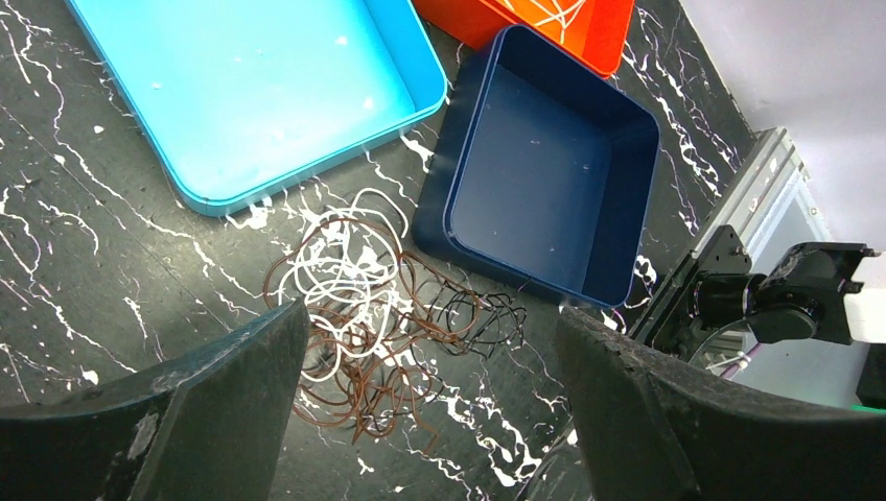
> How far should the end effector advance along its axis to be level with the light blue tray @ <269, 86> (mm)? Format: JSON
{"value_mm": 208}
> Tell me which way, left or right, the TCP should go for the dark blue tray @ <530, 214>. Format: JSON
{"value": "right"}
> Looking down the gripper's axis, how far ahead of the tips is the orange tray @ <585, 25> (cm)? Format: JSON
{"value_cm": 38.1}
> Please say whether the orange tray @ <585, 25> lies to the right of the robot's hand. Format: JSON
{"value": true}
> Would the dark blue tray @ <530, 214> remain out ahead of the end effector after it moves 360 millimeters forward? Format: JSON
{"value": false}
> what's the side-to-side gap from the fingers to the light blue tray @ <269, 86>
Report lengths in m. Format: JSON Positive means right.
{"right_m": -0.113}
